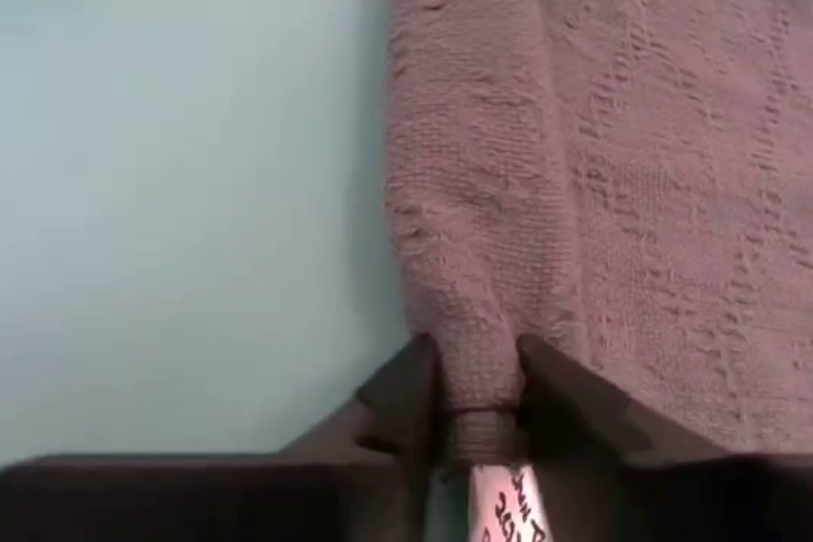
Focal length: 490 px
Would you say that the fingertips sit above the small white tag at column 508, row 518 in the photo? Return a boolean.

true

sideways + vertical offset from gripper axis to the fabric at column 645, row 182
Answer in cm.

right by 5.6 cm / up by 3.0 cm

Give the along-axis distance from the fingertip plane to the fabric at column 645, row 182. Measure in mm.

around 50 mm

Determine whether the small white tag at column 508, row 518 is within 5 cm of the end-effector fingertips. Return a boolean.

true

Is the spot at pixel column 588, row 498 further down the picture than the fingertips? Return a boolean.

true

